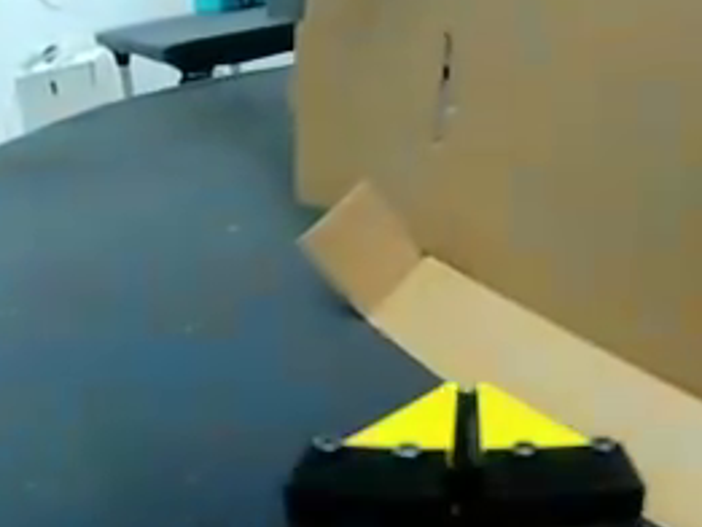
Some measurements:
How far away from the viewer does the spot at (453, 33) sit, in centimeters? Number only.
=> 19.5
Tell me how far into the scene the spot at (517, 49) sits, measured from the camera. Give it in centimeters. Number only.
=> 17.2
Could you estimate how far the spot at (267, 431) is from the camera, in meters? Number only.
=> 0.181
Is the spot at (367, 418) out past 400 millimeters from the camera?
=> no
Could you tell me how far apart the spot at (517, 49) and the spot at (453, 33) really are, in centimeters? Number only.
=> 3.3
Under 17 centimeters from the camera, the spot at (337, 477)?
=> yes
